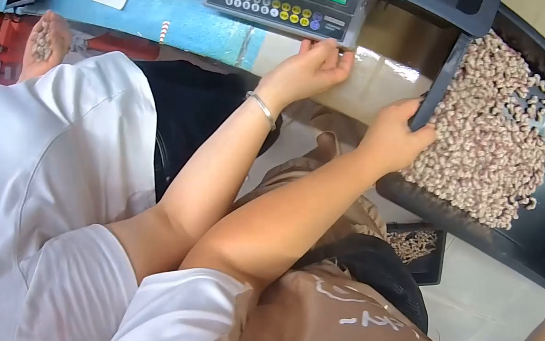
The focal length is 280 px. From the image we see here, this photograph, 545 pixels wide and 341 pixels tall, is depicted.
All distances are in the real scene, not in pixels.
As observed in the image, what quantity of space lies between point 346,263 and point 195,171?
237mm

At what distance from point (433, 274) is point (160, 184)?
4.113ft

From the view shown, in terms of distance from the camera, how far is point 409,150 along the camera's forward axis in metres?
0.285

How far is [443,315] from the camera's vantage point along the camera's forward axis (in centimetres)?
115.8

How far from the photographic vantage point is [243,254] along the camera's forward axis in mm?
261

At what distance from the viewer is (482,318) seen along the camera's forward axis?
1.080 m

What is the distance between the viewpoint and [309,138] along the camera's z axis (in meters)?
1.089

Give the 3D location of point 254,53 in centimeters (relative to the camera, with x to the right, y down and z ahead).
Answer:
(-3.5, -19.1, 43.8)

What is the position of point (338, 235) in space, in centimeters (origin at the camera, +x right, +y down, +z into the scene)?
(11.1, 11.0, 46.2)

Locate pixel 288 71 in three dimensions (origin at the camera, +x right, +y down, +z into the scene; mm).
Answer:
(16, -119, 326)

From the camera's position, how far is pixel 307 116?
1.091 metres

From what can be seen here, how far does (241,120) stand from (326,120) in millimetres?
773

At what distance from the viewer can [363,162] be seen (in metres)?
0.291

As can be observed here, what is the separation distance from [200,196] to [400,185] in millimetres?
277

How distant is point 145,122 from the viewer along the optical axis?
1.117ft

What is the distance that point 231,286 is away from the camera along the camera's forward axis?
0.678 ft

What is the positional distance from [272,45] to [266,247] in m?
0.324
